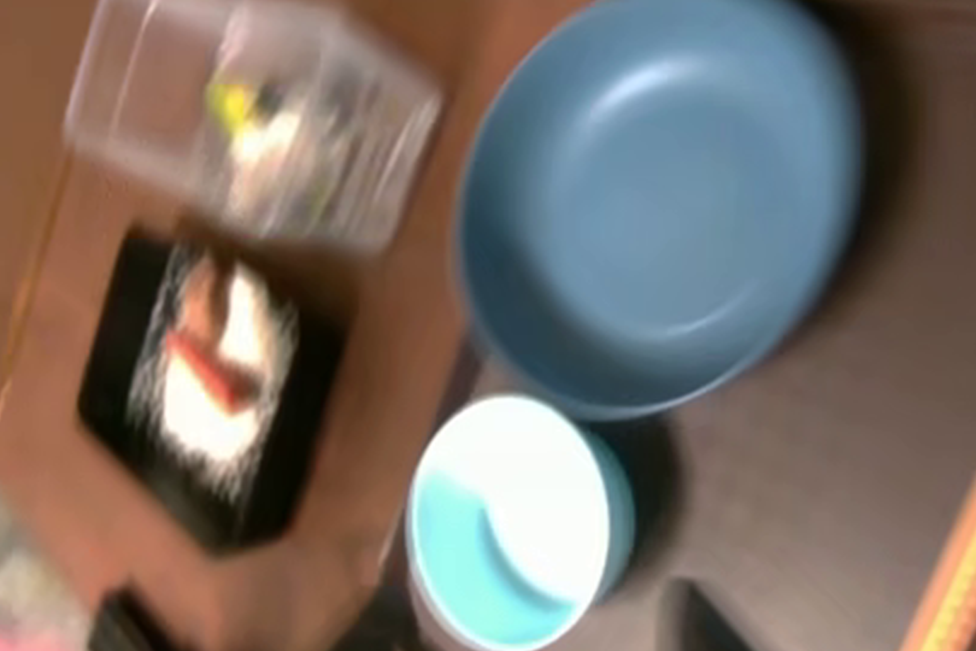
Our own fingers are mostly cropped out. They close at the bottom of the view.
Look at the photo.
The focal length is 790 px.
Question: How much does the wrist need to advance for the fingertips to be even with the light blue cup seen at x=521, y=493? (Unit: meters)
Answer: About 0.286 meters.

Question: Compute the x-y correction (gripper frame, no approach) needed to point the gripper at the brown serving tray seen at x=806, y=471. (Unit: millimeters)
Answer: Shift 114 millimeters right and 116 millimeters down.

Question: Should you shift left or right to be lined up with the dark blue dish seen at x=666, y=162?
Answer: Right, that's it.

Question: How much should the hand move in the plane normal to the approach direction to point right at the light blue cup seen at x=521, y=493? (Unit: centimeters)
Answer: It's 1.4 centimeters left and 17.1 centimeters down.

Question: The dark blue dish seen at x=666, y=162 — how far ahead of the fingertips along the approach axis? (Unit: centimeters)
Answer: Estimated 33.1 centimeters.

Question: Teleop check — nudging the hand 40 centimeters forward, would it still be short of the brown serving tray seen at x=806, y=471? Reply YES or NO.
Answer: NO

